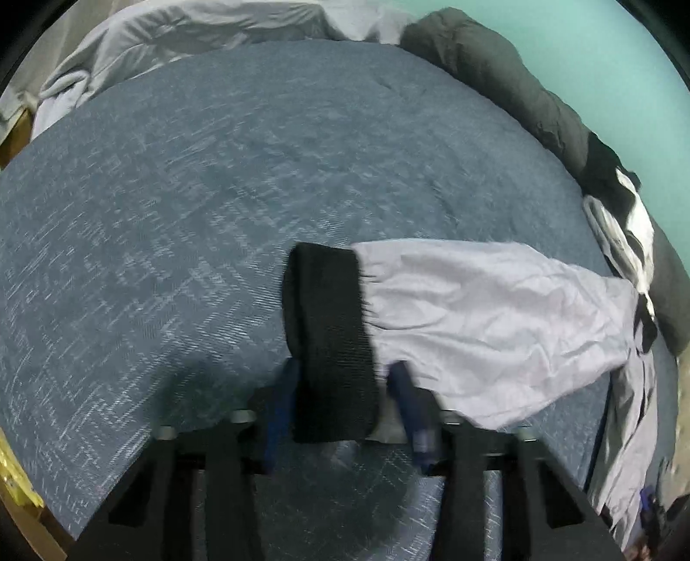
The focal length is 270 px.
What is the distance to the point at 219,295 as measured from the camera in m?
0.12

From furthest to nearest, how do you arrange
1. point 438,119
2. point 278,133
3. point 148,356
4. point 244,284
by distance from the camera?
point 438,119, point 278,133, point 244,284, point 148,356

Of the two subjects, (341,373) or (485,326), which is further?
(485,326)

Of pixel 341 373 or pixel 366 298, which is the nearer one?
pixel 341 373

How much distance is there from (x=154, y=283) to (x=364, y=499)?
0.482 feet

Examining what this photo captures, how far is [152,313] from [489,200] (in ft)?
1.03

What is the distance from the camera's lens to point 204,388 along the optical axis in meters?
0.10

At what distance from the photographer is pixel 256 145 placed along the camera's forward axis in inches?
6.84

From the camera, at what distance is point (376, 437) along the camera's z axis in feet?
0.35

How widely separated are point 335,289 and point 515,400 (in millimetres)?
135

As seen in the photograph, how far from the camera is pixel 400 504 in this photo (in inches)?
3.92

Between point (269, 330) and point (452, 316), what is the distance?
9.8 cm

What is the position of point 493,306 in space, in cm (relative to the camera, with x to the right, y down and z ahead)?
(9.2, 1.5, 14.8)

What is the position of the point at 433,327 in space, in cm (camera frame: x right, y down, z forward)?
(4.7, 2.5, 13.4)

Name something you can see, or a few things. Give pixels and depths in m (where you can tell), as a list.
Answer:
- blue bed cover (192, 194): 0.136 m
- dark grey duvet (495, 72)
- black cuff (326, 311): 0.119 m
- pale sheet (170, 37)

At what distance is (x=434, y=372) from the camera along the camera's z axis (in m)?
0.13

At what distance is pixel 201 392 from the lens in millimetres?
94

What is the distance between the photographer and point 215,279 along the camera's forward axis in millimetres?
119
